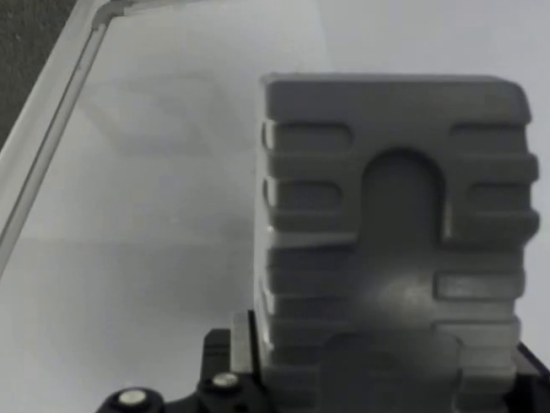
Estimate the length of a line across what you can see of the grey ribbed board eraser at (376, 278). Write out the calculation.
Actual size ≈ 5.7 cm
Opposite edges: (256, 276), (524, 281)
Size in pixels = √((524 - 256)² + (281 - 276)²) = 268 px
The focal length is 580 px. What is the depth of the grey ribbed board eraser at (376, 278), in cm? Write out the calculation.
Depth = focal length × actual size / size in pixels = 580 × 5.7 / 268 = 12.3 cm
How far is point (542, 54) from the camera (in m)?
0.439
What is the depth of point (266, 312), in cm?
12.6
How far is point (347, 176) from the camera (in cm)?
11.8
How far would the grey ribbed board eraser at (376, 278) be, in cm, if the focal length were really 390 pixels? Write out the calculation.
Depth = focal length × actual size / size in pixels = 390 × 5.7 / 268 = 8.3 cm
